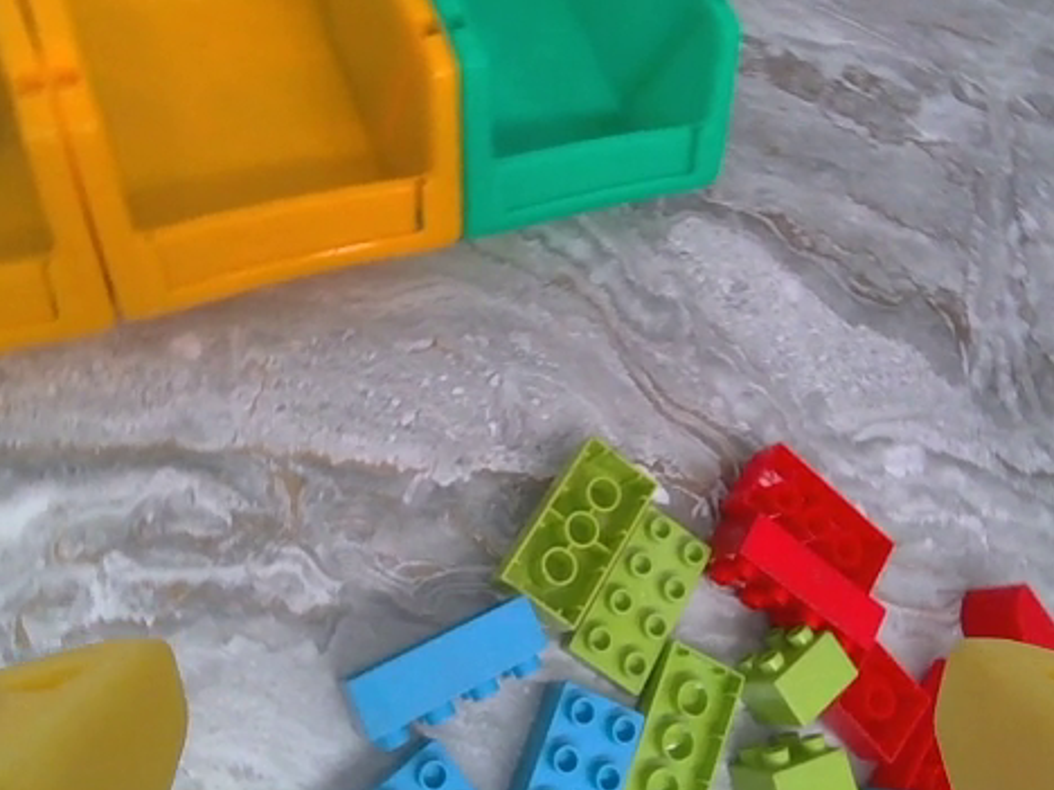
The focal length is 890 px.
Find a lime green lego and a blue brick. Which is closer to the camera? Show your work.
Lime green lego: at (694, 692), depth ≈ 32.6 cm
Blue brick: at (413, 687), depth ≈ 27.3 cm
Compare the depths: 27.3 < 32.6
Closer: blue brick
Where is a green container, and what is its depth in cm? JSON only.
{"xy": [584, 7], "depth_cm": 41.5}
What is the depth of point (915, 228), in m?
0.451
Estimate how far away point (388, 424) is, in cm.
33.0
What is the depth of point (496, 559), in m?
0.326
